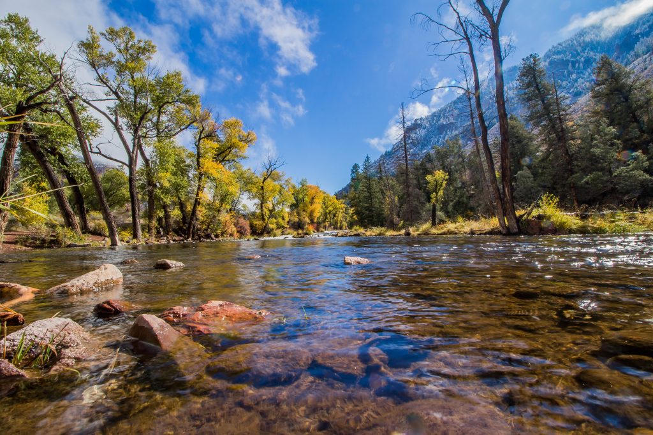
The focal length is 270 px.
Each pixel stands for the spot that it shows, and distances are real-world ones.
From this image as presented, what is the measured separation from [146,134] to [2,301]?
60.7 ft

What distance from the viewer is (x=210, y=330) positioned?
7.71 ft

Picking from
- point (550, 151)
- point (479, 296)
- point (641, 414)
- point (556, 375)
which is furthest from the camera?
point (550, 151)

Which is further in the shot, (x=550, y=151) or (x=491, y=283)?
(x=550, y=151)

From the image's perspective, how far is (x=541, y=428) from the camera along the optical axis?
1.07 m

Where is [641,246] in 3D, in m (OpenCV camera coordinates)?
(6.71, 0.63, 5.74)

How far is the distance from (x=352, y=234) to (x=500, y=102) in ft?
66.9

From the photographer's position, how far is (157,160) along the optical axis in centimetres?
2105

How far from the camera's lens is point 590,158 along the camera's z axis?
1070 inches

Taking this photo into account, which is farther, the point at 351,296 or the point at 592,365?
the point at 351,296

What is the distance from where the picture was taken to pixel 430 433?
42.2 inches

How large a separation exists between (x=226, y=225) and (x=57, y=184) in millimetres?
17103

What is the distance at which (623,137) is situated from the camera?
93.5ft

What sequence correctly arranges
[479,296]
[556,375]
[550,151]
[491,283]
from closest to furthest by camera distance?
[556,375] < [479,296] < [491,283] < [550,151]

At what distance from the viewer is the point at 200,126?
23.9m

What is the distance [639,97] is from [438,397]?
4455 cm

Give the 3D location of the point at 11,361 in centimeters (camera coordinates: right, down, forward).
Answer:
(-209, 96, 178)

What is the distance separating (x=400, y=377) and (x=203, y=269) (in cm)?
595

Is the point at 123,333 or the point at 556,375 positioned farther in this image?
the point at 123,333

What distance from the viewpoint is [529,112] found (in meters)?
34.1

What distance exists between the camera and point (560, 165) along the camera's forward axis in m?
30.5

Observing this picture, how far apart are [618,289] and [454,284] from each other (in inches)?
62.4

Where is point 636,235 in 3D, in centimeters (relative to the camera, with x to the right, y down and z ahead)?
(923, 55, 802)
